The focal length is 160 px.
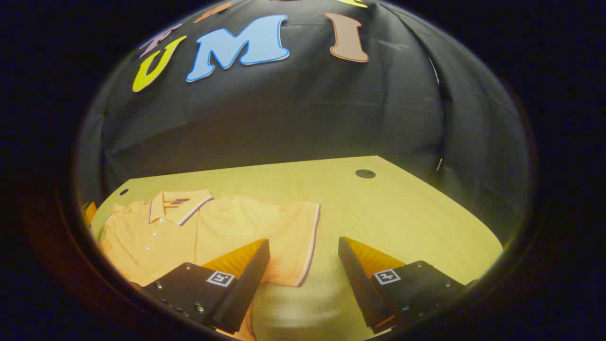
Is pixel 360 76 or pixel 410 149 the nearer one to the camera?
pixel 360 76

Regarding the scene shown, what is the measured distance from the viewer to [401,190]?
28.7 centimetres

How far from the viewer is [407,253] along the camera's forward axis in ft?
0.458

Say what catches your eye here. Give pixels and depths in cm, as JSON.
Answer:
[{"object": "shirt", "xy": [189, 232], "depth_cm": 16.4}]

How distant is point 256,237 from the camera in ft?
0.607

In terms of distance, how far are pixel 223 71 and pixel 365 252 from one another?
1.814 feet

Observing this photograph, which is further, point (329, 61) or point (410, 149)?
point (410, 149)

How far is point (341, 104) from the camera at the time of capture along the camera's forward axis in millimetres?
412

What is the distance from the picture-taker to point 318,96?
39.1cm

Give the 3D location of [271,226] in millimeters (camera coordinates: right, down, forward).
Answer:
(-47, 87, 207)

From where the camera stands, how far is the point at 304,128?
1.422 ft

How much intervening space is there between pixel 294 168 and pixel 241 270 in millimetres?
356

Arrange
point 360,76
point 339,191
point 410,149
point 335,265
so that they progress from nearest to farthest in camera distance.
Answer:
1. point 335,265
2. point 339,191
3. point 360,76
4. point 410,149

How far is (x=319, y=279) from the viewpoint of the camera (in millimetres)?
126

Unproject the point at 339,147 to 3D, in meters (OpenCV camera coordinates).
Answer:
(0.116, -0.100, 0.481)

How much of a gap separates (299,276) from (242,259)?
73mm

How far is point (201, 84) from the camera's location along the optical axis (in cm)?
30.5

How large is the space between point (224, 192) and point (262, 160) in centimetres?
18.8
